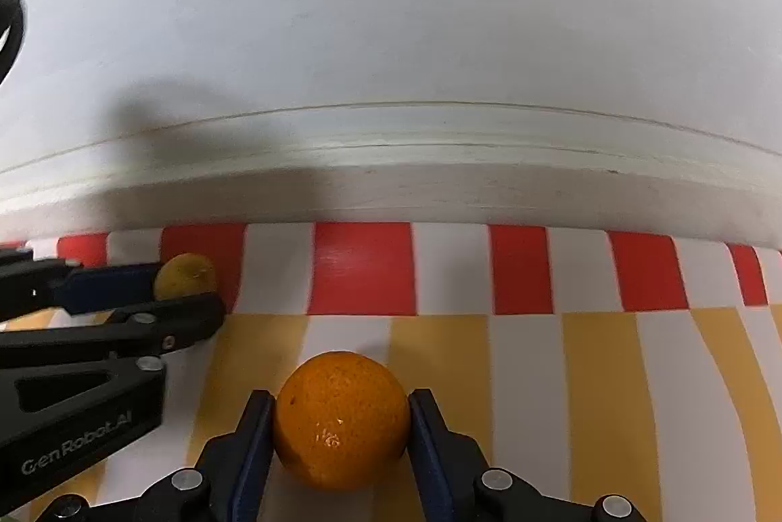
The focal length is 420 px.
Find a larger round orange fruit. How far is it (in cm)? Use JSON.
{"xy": [341, 419], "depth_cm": 9.6}
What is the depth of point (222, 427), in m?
0.139
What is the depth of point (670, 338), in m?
0.139
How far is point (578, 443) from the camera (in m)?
0.120
